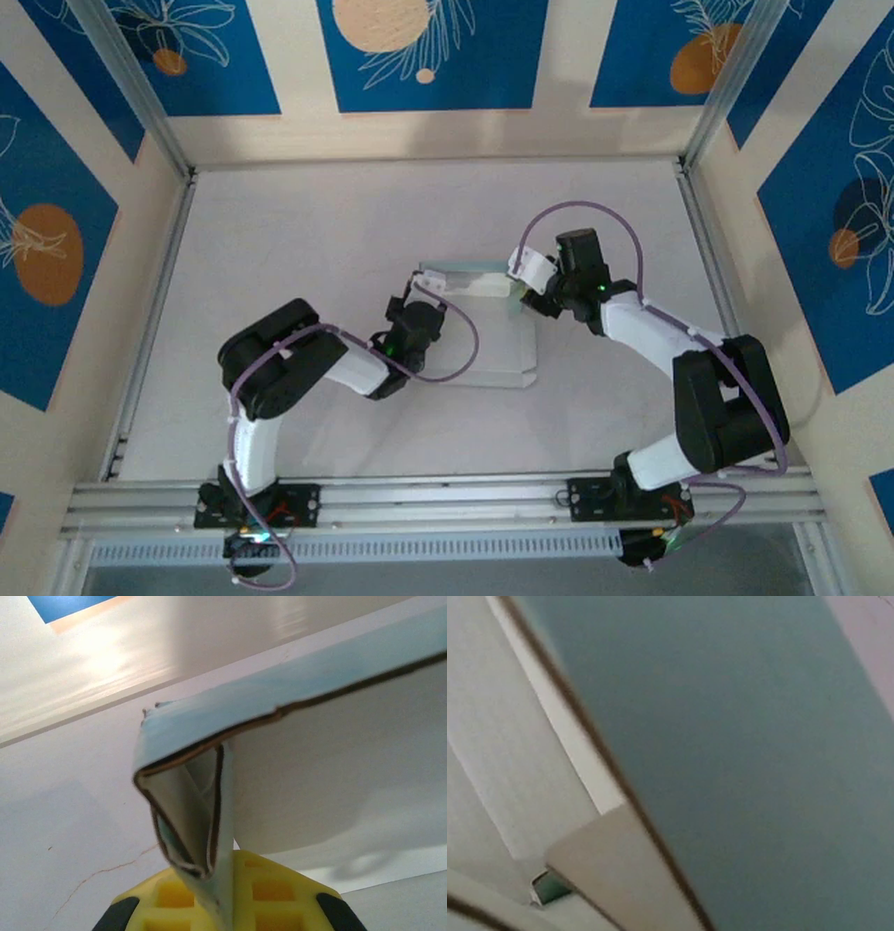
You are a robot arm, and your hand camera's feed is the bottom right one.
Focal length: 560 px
Q: Estimate, in the real 3D scene, the distance from the point at [527, 842] to the point at [450, 788]. (in centimeters)
A: around 2.6 centimetres
Q: Depth reading at the point at [457, 631], in centimeters?
A: around 16.7 centimetres
Q: Say the depth of the point at [450, 788]. (in centimeters)
A: around 16.0 centimetres
Q: As seen in the photo, which lies farther from the camera: the point at [842, 623] or the point at [511, 723]?
A: the point at [842, 623]
Q: Report the depth value at the point at [527, 842]. (in centimeters)
A: around 16.4 centimetres
Q: Report the depth value at the point at [481, 616]. (in centimeters)
A: around 17.0 centimetres
